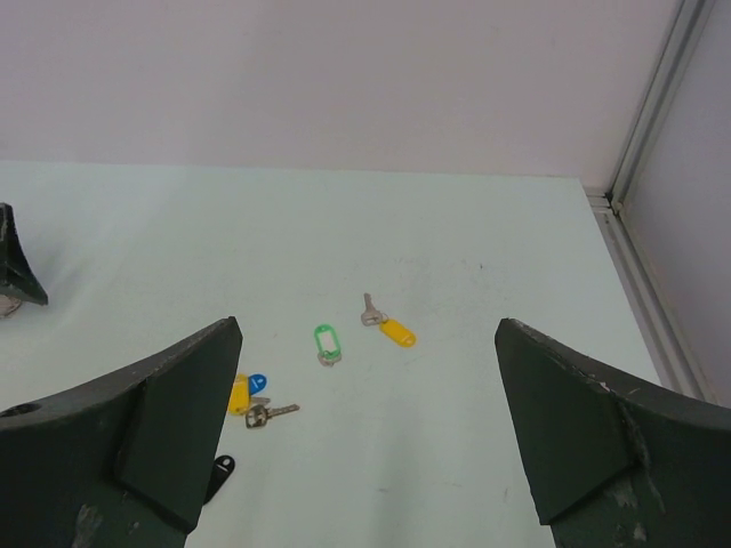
lateral offset of the blue tag at pixel (257, 381) from the gripper fingers?
(a) 0.117 metres to the right
(b) 0.117 metres to the left

b

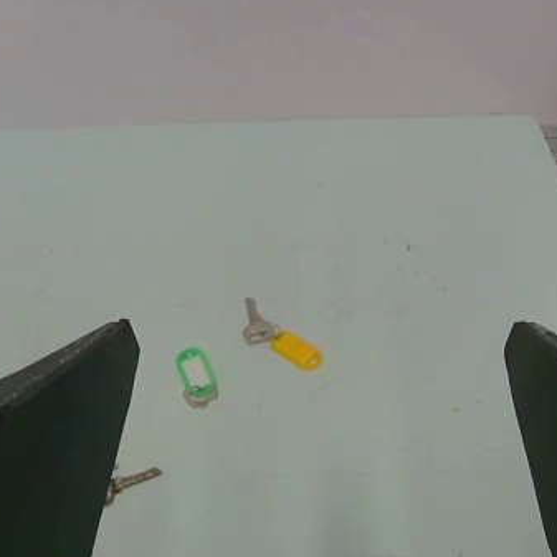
lateral offset of the yellow tag at pixel (308, 357) from the gripper fingers?

0.012 metres to the left.

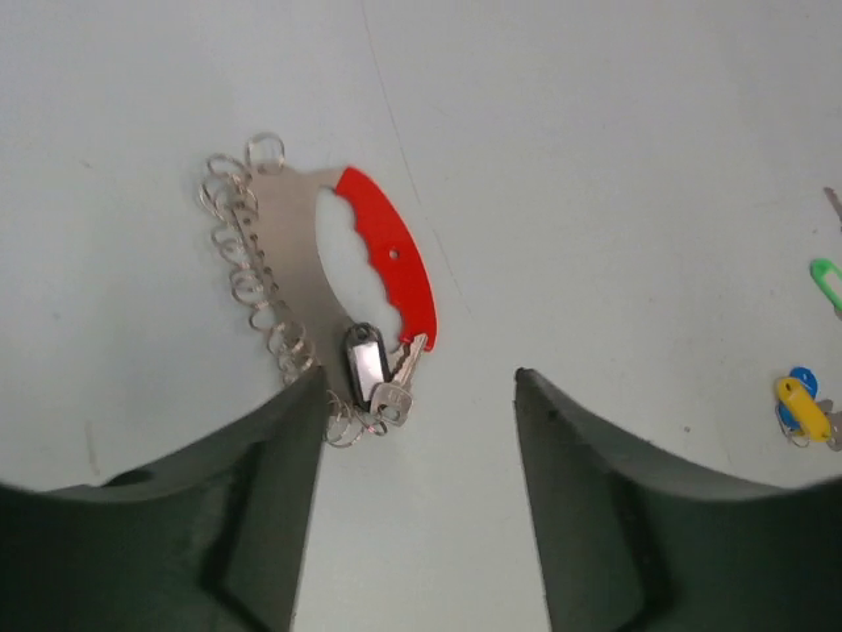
lateral offset of the bare metal key at pixel (390, 398) from the gripper fingers?

0.017 metres to the left.

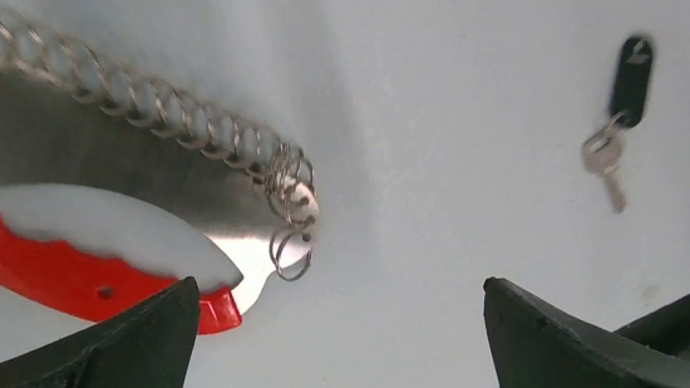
lateral offset of the black-tagged key at pixel (636, 59) from the gripper fingers?
(a) 0.158 metres to the right
(b) 0.158 metres to the left

a

